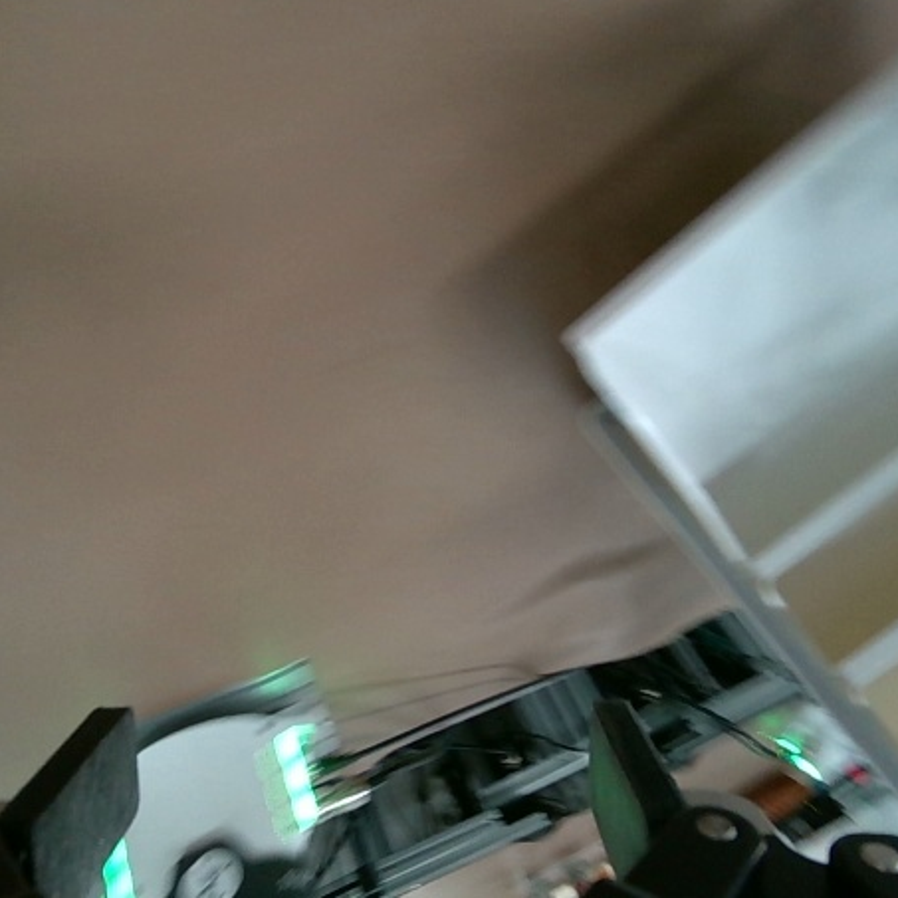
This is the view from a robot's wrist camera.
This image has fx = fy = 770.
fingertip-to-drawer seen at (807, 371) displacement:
right by 0.229 meters, up by 0.072 meters, forward by 0.271 meters
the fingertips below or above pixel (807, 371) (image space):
below
